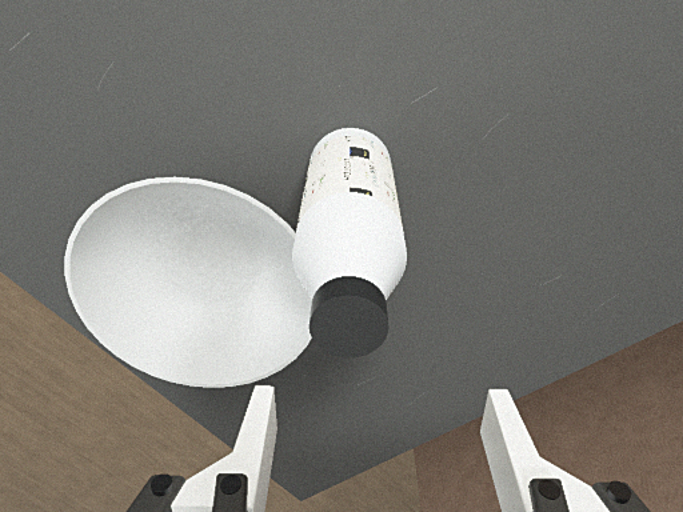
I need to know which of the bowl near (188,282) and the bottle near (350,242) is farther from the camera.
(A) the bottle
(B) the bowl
(B) the bowl
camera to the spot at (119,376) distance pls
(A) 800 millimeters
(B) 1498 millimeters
(B) 1498 millimeters
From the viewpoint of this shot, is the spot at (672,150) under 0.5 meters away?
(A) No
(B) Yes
(B) Yes
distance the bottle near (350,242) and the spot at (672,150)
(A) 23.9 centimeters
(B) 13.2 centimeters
(A) 23.9 centimeters
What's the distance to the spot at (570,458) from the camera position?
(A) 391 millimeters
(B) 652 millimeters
(B) 652 millimeters
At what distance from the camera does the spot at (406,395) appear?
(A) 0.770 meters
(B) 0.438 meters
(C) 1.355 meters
(B) 0.438 meters
